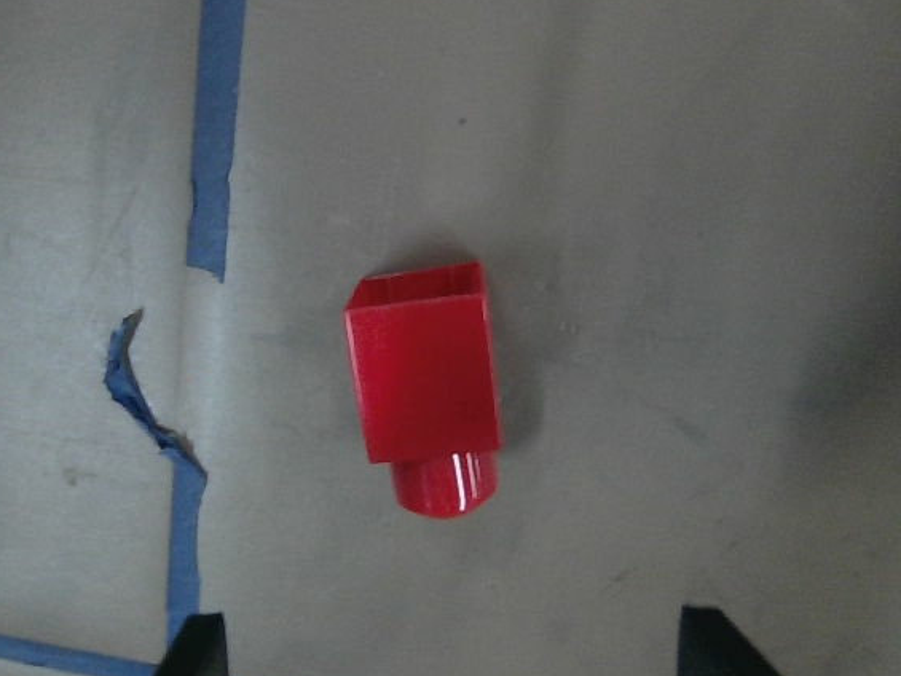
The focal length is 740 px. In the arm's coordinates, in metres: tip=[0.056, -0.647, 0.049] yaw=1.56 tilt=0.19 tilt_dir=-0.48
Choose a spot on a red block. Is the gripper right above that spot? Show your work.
Red block: at (417, 327)
Where the gripper would land: (451, 515)
Error right in the picture ≈ -0.007 m
Error up in the picture ≈ 0.063 m
Picture right, in the arm's axes = (cos(yaw), sin(yaw)) = (cos(1.56), sin(1.56)) = (0.011, 1.000)
Picture up, in the arm's axes = (-sin(yaw), cos(yaw)) = (-1.000, 0.011)
Move = error right × picture right + error up × picture up = -0.007 × (0.011, 1.000) + 0.063 × (-1.000, 0.011) = (-0.063, -0.006) m
Target = tip + move = (0.056, -0.647) + (-0.063, -0.006) = (-0.007, -0.653) m
Length of the move = √((-0.063)² + (-0.006)²) = 0.063 m
Lined up (within 0.02 m)? 0.063 ≥ 0.02, so no
